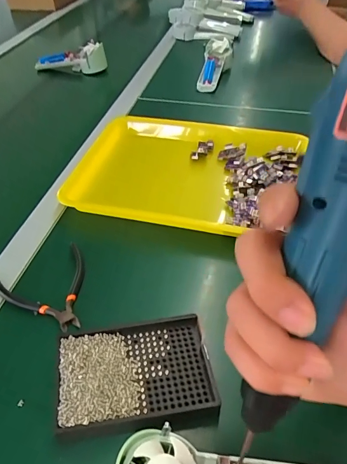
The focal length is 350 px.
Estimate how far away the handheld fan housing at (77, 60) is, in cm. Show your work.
Edges: (36, 71), (104, 47)
True size ≈ 16.6 cm
Size in the image = sqrt((104 - 36)^2 + (71 - 47)^2) = 72 px
Distance from the camera = focal length * true size / size in the image = 350 * 16.6 / 72 = 80.7 cm
